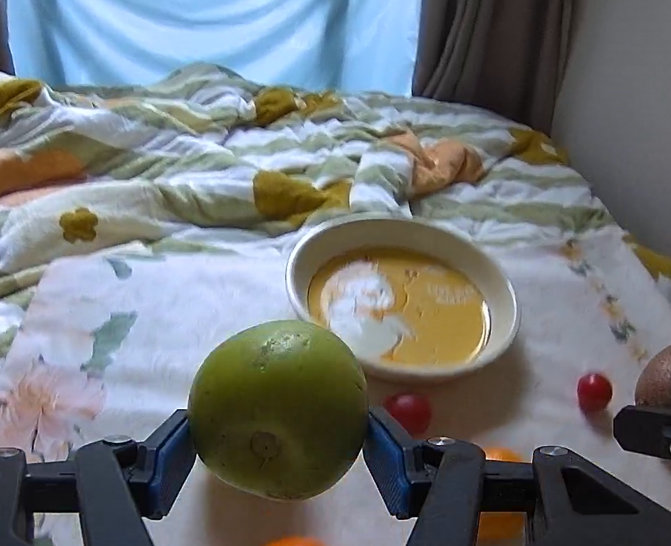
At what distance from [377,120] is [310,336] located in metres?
1.09

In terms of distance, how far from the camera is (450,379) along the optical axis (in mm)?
379

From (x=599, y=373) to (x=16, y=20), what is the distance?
1.68 meters

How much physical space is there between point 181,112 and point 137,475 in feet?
3.53

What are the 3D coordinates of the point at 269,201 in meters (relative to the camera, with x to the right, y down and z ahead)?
(-0.106, -0.117, 0.826)

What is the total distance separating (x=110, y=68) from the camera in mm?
1401

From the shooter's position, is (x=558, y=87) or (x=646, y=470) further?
(x=558, y=87)

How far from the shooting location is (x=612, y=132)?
115.0 cm

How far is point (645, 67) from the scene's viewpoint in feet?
3.25

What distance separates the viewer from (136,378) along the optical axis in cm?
34.6

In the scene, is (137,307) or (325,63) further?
(325,63)

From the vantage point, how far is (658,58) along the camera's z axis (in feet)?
3.06

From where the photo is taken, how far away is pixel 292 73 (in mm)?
1523

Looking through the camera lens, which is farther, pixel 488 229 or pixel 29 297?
pixel 488 229

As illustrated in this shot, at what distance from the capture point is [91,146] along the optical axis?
33.93 inches

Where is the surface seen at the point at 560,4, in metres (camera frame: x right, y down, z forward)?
(0.663, -0.771, 1.227)

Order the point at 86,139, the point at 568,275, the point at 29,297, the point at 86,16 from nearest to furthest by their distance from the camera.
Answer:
the point at 568,275 → the point at 29,297 → the point at 86,139 → the point at 86,16

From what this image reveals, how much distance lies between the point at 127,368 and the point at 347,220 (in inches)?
9.32

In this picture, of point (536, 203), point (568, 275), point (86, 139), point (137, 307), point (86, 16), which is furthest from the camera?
point (86, 16)

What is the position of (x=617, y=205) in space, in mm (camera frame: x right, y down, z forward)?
(723, -179, 1160)

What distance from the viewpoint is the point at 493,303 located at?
0.43 metres

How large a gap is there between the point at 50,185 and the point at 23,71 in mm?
824

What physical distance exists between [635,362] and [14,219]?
871 mm
